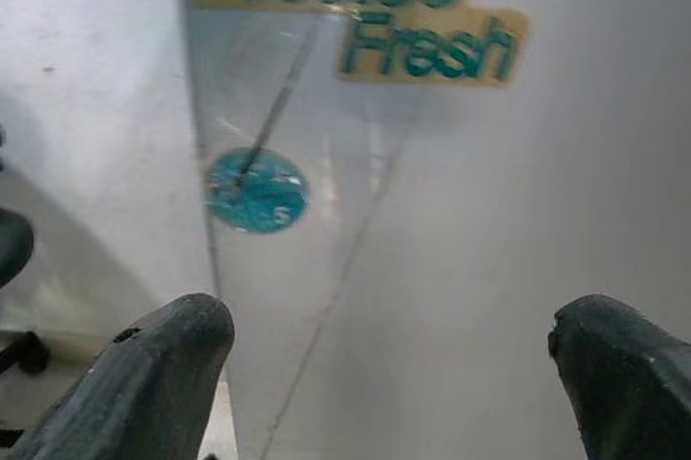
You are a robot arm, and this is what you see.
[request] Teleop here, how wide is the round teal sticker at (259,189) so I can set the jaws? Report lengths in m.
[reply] I'd say 0.072 m.
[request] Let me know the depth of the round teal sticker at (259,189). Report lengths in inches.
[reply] I'd estimate 14.5 in.
